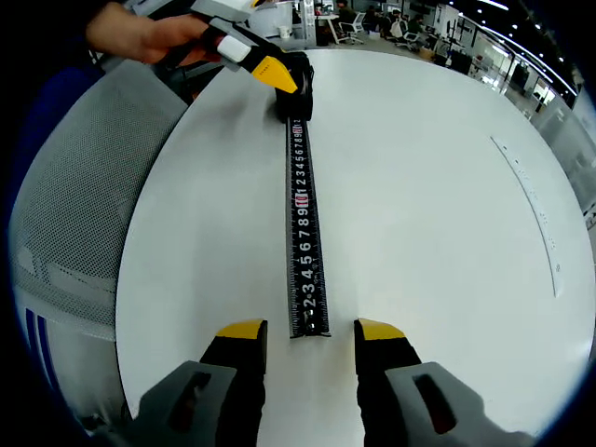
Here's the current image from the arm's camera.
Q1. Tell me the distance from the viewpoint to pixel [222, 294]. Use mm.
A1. Approximately 141 millimeters.

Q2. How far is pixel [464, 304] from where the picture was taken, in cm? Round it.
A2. The camera is 12 centimeters from pixel [464, 304].

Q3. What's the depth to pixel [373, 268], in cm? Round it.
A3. It's roughly 14 centimeters from the lens.

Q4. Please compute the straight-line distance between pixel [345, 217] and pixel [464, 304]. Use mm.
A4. About 133 millimeters.

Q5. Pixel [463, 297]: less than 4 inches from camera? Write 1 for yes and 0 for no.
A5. 0

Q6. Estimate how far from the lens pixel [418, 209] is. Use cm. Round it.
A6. About 16 centimeters from the camera.

